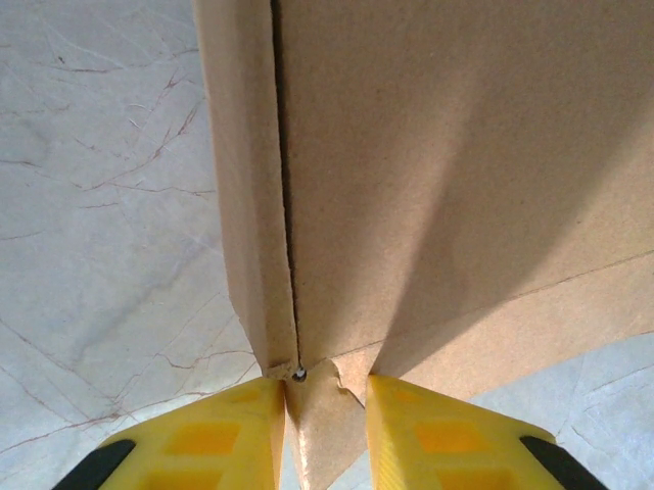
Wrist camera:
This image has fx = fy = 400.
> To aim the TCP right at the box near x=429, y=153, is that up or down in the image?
up
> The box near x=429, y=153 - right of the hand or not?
yes
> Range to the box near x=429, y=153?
67 millimeters
